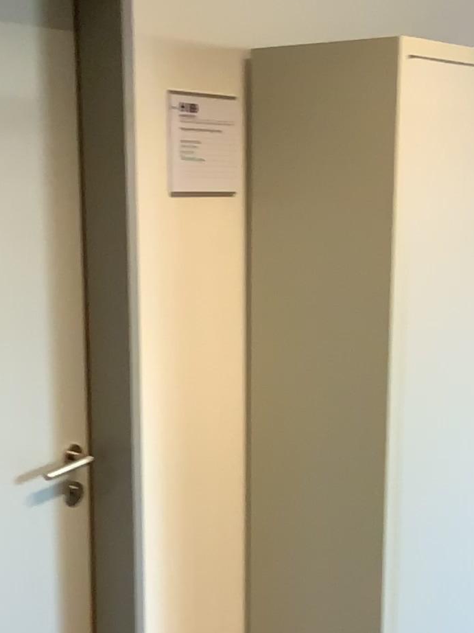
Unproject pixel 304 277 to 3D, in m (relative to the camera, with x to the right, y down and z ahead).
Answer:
(0.15, -0.09, 2.46)

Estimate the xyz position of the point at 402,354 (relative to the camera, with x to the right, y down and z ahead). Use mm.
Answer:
(354, 82, 2335)

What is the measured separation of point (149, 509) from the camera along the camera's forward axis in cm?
241

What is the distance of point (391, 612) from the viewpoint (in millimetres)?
2404

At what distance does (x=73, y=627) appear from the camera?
244cm

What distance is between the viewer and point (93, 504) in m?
2.43

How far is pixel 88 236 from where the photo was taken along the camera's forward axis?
236cm

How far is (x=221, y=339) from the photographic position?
2588mm

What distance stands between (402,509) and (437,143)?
31.6 inches

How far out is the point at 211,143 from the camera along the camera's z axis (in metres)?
2.50

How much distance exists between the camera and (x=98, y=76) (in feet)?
7.54

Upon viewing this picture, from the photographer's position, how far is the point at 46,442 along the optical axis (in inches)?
92.6

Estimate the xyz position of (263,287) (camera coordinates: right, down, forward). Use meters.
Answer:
(0.06, -0.07, 2.54)
